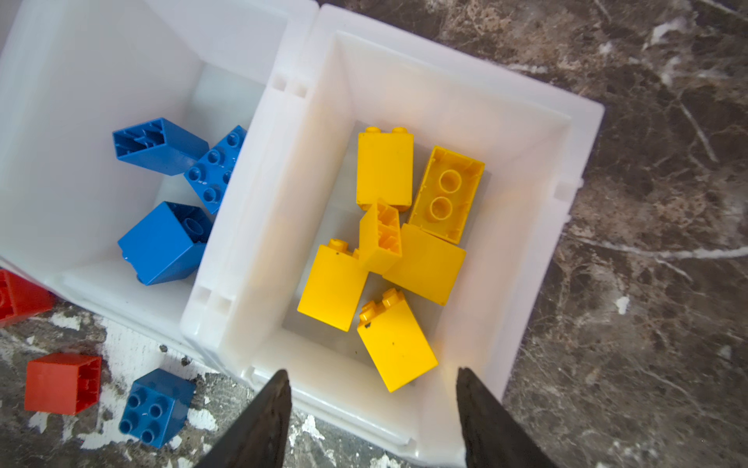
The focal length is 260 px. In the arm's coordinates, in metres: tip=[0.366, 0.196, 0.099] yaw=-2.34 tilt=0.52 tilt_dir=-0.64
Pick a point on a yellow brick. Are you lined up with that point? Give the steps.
Yellow brick: at (396, 343)
Spot straight below the gripper: (376, 335)
Gap right in the picture: about 0.011 m
Gap up in the picture: about -0.004 m
Picture right, in the arm's axes = (cos(yaw), sin(yaw)) = (cos(-2.34), sin(-2.34)) = (-0.696, -0.718)
Picture up, in the arm's axes = (-sin(yaw), cos(yaw)) = (0.718, -0.696)
Move = gap right * picture right + gap up * picture up = 0.011 * (-0.696, -0.718) + (-0.004) * (0.718, -0.696) = (-0.011, -0.005) m
New position = tip + move = (0.366, 0.196) + (-0.011, -0.005) = (0.355, 0.191) m
Distance to move = sqrt((-0.011)^2 + (-0.005)^2) = 0.012 m
Lined up (within 0.02 m)? 0.012 < 0.02, so yes
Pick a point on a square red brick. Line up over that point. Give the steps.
Square red brick: at (63, 377)
Spot straight below the gripper: (376, 335)
Gap right in the picture: about -0.217 m
Gap up in the picture: about -0.036 m
Picture right, in the arm's axes = (cos(yaw), sin(yaw)) = (cos(-2.34), sin(-2.34)) = (-0.696, -0.718)
Picture up, in the arm's axes = (-sin(yaw), cos(yaw)) = (0.718, -0.696)
Move = gap right * picture right + gap up * picture up = -0.217 * (-0.696, -0.718) + (-0.036) * (0.718, -0.696) = (0.125, 0.181) m
New position = tip + move = (0.366, 0.196) + (0.125, 0.181) = (0.491, 0.377) m
Distance to move = sqrt(0.125^2 + 0.181^2) = 0.220 m
Lined up before the move (within 0.02 m)? 0.220 >= 0.02, so no
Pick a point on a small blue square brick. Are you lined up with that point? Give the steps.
Small blue square brick: at (159, 398)
Spot straight below the gripper: (376, 335)
Gap right in the picture: about -0.144 m
Gap up in the picture: about -0.046 m
Picture right, in the arm's axes = (cos(yaw), sin(yaw)) = (cos(-2.34), sin(-2.34)) = (-0.696, -0.718)
Picture up, in the arm's axes = (-sin(yaw), cos(yaw)) = (0.718, -0.696)
Move = gap right * picture right + gap up * picture up = -0.144 * (-0.696, -0.718) + (-0.046) * (0.718, -0.696) = (0.067, 0.135) m
New position = tip + move = (0.366, 0.196) + (0.067, 0.135) = (0.433, 0.331) m
Distance to move = sqrt(0.067^2 + 0.135^2) = 0.151 m
Lined up (within 0.02 m)? 0.151 >= 0.02, so no
